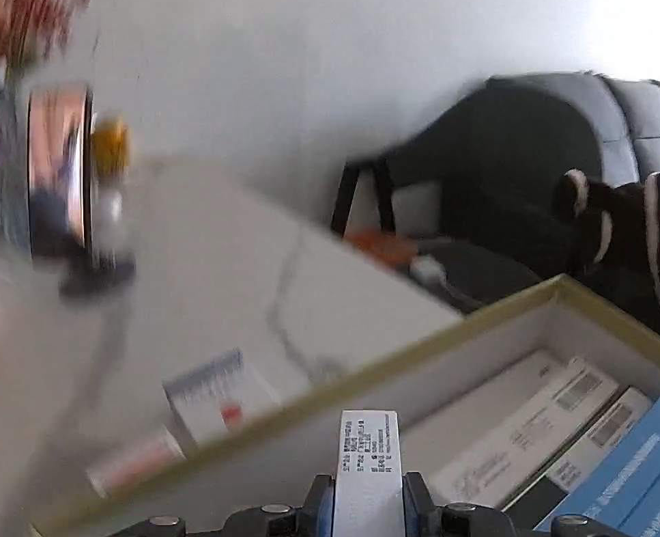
> Tell me the distance from the viewpoint to the surface at (218, 36). Report lengths in centimetres. Format: JSON
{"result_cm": 79.5}
> Tell me the distance from the viewpoint to the surface at (267, 184). Report lengths in centimetres. Format: JSON
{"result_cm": 99.5}
> Tell me the distance from the viewpoint to the surface at (363, 274). Report lengths in centimetres. Format: JSON
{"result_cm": 49.5}
> Tell me the distance from the viewpoint to the surface at (20, 412). Report lengths in centimetres. Format: JSON
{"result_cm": 33.9}
> Tell me the distance from the viewpoint to the surface at (609, 31). Report lengths in centimetres. Format: JSON
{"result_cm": 154.6}
> Tell me the distance from the viewpoint to the surface at (540, 14). Report lengths in centimetres. Format: JSON
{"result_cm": 127.5}
> Is the surface at (402, 58) nearer than 60 centimeters to the camera or not? Format: JSON
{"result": false}
